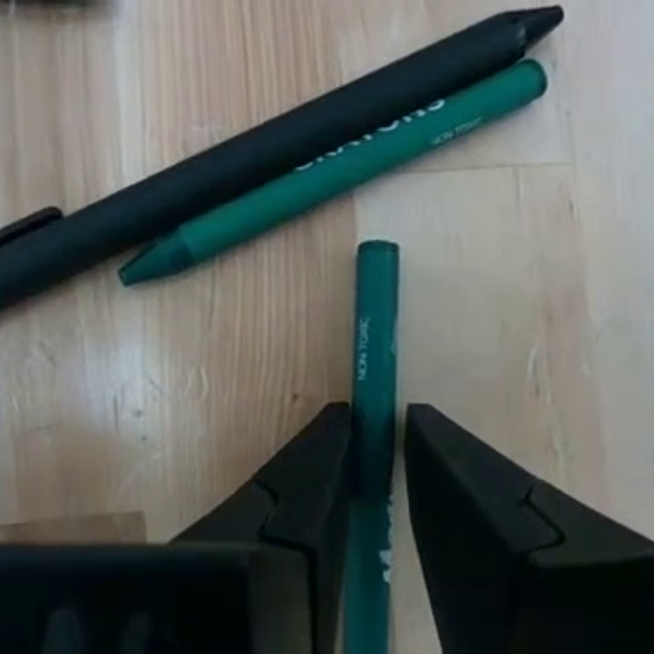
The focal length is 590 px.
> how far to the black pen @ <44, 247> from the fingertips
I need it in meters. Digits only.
0.065
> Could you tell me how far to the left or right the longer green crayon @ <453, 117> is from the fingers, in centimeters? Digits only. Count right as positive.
1.0
